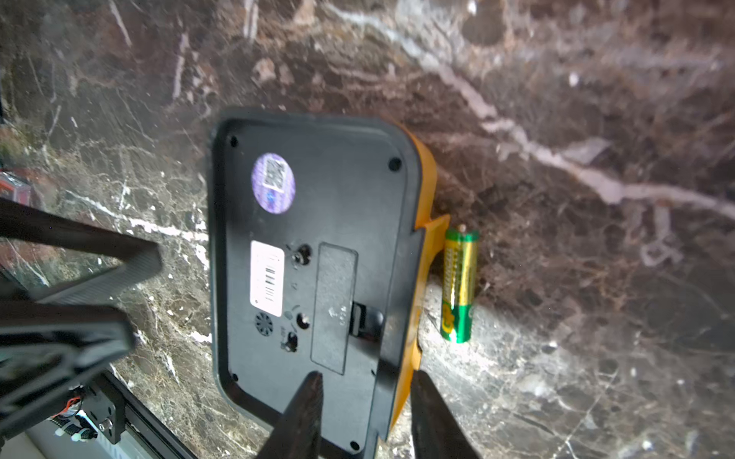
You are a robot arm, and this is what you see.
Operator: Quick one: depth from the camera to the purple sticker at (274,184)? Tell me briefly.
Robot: It's roughly 11.0 centimeters from the lens.
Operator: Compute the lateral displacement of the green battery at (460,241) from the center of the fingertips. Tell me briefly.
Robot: 3.9 centimeters to the right or so.
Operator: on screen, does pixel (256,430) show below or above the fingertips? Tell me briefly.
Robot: Pixel (256,430) appears below the fingertips in the frame.
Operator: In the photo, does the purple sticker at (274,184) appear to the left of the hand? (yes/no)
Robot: yes
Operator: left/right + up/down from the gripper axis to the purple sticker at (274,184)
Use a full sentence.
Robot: Move the gripper 4.0 centimeters to the left and 5.7 centimeters up.
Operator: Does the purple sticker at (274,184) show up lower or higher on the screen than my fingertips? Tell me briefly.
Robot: The purple sticker at (274,184) is higher in the photo.
